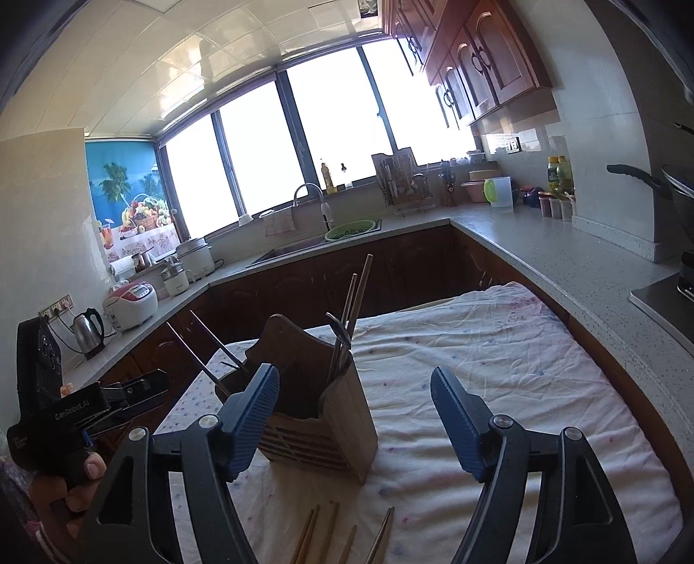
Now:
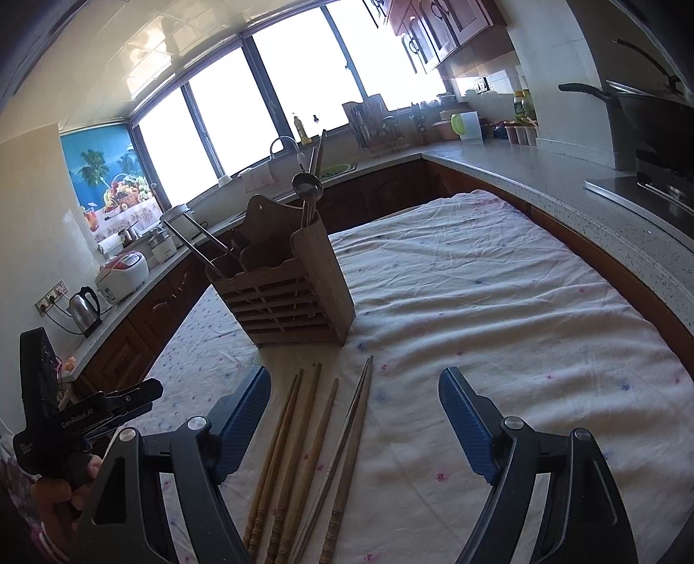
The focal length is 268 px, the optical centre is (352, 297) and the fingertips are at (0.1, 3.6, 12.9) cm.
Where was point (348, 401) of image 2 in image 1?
[365, 551]
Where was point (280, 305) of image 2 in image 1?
[299, 446]
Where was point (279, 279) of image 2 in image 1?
[301, 430]
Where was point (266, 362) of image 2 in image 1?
[278, 481]
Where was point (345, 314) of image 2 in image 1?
[368, 456]
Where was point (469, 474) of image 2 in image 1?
out of view
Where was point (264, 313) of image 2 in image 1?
[280, 444]
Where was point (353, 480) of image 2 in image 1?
out of view
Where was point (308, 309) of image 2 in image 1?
[330, 456]
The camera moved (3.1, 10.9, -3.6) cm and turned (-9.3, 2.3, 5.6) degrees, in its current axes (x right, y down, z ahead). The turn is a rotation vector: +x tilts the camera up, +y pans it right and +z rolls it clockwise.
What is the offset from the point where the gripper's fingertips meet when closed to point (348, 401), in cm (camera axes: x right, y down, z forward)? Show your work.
Same point in image 1: (365, 551)
Lens distortion: too large to triangulate
Estimated depth ≈ 23.8 cm
Right of the camera ≈ -0.4 cm
Down from the camera ≈ 9.7 cm
Offset = (right, down, depth) - fingertips = (-0.4, 9.7, 23.8) - (0.1, 3.6, 12.9) = (-0.5, 6.1, 10.9) cm
Would the fingertips close on that exact spot? no
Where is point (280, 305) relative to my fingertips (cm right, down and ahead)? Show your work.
Same point in image 1: (299, 446)
Lens distortion: too large to triangulate
Estimated depth ≈ 30.1 cm
Right of the camera ≈ -8.3 cm
Down from the camera ≈ 0.9 cm
Offset = (right, down, depth) - fingertips = (-8.3, 0.9, 30.1) - (0.1, 3.6, 12.9) = (-8.4, -2.7, 17.2) cm
Would the fingertips close on that exact spot? no
